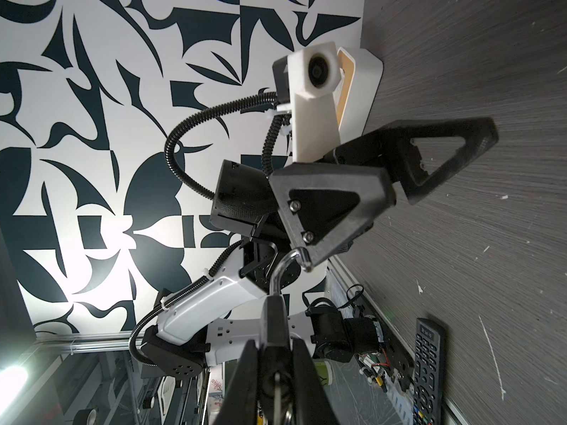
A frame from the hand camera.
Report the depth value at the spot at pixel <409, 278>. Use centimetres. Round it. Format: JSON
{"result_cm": 41}
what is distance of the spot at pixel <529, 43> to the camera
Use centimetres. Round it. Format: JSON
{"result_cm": 24}
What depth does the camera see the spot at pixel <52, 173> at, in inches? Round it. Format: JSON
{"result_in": 23}
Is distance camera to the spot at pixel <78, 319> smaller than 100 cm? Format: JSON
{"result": true}
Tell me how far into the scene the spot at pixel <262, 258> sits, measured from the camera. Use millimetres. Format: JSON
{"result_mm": 287}
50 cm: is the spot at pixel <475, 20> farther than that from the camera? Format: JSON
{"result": false}
